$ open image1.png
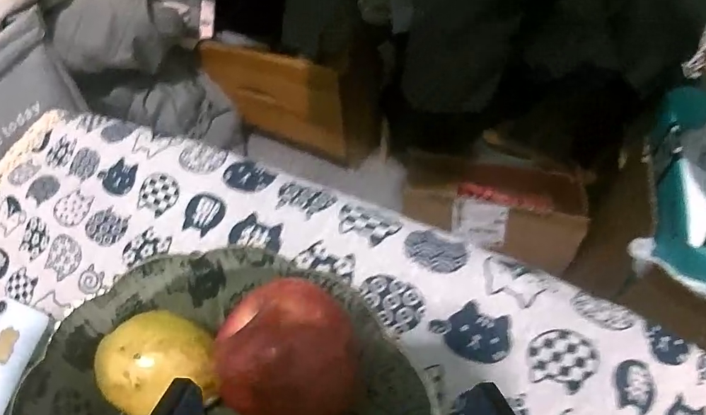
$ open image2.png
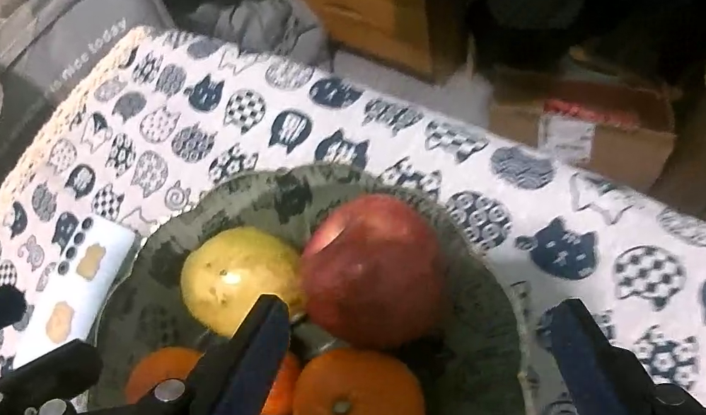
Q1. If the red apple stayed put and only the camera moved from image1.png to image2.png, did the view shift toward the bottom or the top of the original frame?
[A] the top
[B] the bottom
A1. B

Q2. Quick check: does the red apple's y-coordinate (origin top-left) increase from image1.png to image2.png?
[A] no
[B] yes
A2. A

